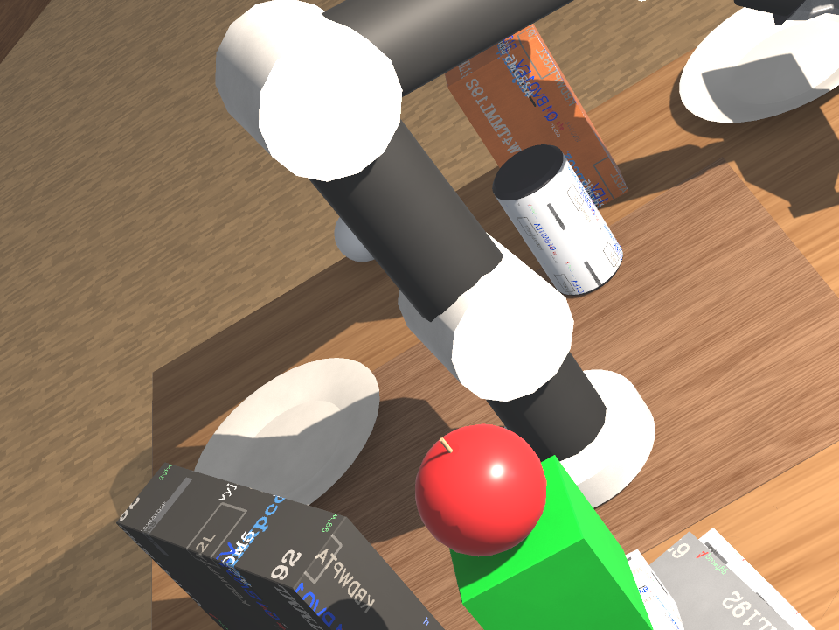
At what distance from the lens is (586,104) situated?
2.860m

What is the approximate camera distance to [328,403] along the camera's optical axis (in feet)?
4.451

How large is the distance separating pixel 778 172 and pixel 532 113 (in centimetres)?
21.5

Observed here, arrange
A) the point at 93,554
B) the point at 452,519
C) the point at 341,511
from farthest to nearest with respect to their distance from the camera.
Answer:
the point at 93,554 → the point at 341,511 → the point at 452,519

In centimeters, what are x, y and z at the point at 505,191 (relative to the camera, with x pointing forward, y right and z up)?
(122.2, 7.1, 10.1)

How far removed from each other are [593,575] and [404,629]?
225 mm

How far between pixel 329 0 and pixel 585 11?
1.011 meters

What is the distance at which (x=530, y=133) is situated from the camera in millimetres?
1309

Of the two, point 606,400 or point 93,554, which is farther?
point 93,554

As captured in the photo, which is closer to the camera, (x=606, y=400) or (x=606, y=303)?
(x=606, y=400)

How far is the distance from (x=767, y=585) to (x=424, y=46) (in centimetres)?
40.0

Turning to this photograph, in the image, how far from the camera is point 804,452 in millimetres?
1018

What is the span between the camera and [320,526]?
3.186 feet

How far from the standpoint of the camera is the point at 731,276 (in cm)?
119.0

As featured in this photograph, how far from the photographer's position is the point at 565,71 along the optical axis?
2997 mm

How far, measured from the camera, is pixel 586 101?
9.406ft

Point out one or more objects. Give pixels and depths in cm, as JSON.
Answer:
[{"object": "can", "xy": [558, 220], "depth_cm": 122.4}]

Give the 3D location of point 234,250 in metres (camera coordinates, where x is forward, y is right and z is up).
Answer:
(3.203, -0.397, 0.138)
